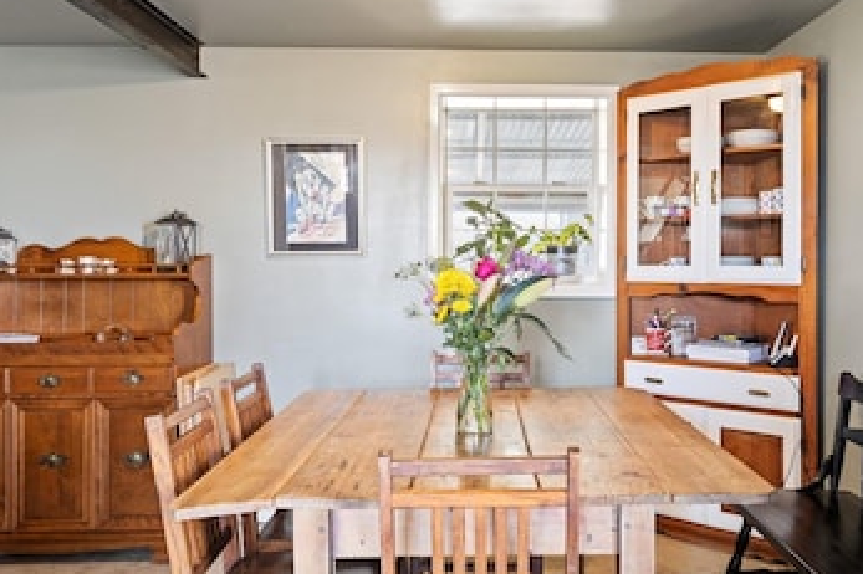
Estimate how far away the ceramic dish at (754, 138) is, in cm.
360.7
